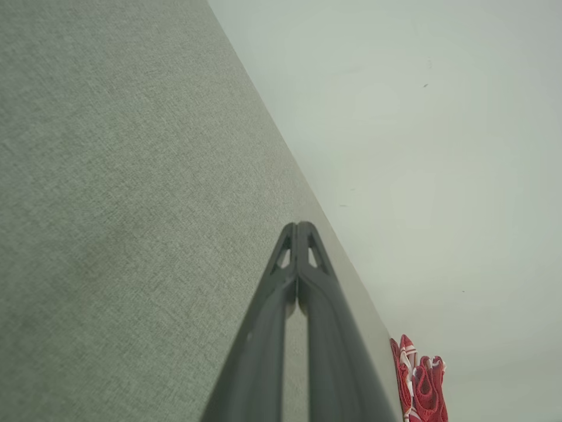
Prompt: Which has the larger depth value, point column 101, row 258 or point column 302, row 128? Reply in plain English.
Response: That's point column 302, row 128.

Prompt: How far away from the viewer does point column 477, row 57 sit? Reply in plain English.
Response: Roughly 44.6 centimeters.

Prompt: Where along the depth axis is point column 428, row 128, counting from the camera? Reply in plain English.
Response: Point column 428, row 128 sits about 51.0 centimeters away.

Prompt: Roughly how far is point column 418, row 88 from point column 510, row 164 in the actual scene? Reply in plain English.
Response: ~23.9 centimeters

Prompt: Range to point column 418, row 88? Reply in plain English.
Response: Somewhere near 48.3 centimeters.

